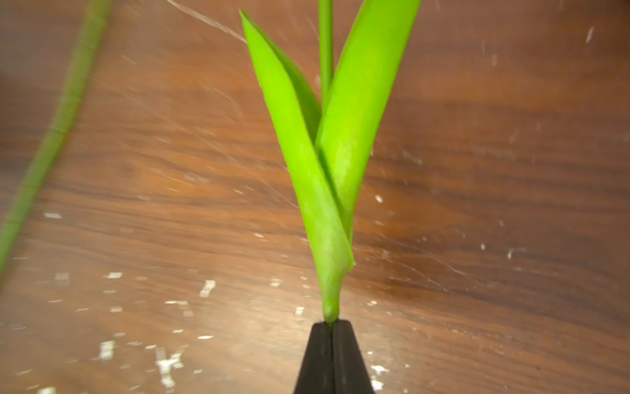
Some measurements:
The distance from the camera to the spot at column 171, row 98 comes out to 0.184 m.
The distance between the lens and the spot at column 498, row 389 is 0.122 m.
The camera is separated from the spot at column 161, row 92 by 0.187 m.
From where the picture was taken, the spot at column 418, row 212 is about 0.136 m away.
As for the spot at column 575, row 209 and the spot at column 235, row 6, the farther away is the spot at column 235, row 6.
Relative to the camera, the spot at column 442, row 230 sits at a depth of 0.132 m.
The actual distance between the spot at column 442, row 230 and the spot at column 235, row 6 is close to 0.198 m.
